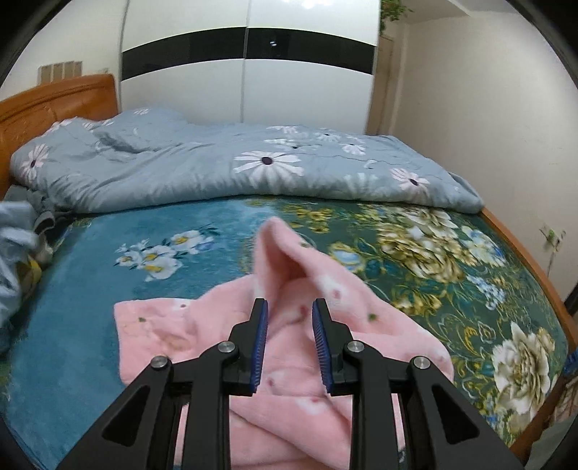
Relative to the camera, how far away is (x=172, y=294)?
0.329 metres

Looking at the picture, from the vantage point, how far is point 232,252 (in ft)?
1.362

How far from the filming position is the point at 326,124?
1.589m

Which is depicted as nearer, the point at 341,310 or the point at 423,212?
the point at 341,310

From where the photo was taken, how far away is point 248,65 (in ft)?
3.969

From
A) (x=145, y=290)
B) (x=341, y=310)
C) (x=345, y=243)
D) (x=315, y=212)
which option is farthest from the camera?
(x=315, y=212)

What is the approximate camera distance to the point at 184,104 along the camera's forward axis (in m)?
1.308

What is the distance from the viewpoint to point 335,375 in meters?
0.068

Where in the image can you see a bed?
(90, 289)

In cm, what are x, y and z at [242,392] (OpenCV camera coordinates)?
(-1.6, 5.1, 6.6)

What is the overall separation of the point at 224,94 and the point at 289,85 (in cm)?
49.9

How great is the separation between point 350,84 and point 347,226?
1.578 meters

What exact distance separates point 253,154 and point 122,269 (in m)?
0.484

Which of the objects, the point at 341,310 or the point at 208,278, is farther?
the point at 208,278

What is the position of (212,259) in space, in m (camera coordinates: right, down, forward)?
(-0.139, 0.020, 0.396)

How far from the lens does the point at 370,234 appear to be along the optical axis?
1.578ft

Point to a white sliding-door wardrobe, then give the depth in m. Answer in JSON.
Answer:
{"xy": [246, 72], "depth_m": 1.244}

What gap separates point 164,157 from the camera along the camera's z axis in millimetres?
648

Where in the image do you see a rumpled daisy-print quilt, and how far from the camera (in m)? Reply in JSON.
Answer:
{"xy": [235, 170], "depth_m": 0.561}

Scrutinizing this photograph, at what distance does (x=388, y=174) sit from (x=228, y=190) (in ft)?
1.566
